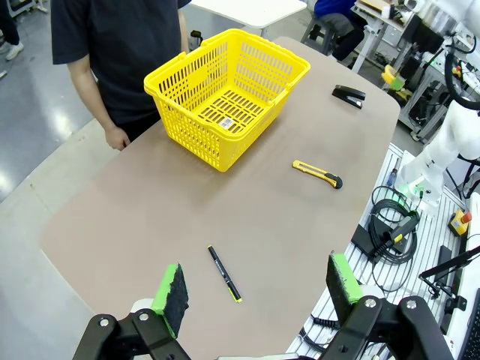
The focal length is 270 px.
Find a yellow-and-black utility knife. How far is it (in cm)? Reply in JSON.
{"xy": [332, 179], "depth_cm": 69.1}
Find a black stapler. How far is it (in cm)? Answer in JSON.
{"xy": [350, 95], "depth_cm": 85.6}
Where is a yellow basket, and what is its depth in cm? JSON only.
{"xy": [219, 94], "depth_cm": 79.2}
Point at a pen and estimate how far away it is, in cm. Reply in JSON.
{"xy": [234, 292], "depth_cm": 52.3}
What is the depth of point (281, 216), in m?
0.631
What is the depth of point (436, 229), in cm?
84.4
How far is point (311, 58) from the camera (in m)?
0.995
